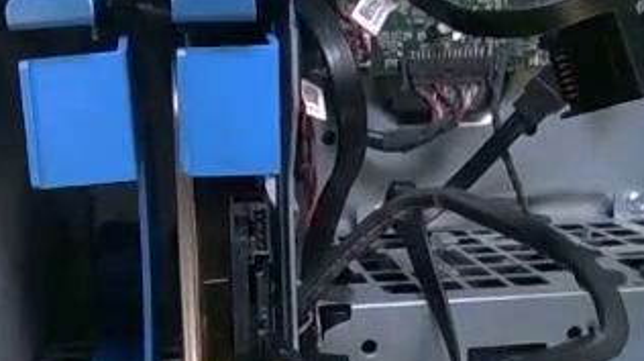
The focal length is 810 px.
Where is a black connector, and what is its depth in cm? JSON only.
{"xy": [602, 66], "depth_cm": 12.1}
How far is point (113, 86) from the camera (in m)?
0.160
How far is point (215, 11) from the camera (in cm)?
15.6
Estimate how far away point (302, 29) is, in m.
0.202
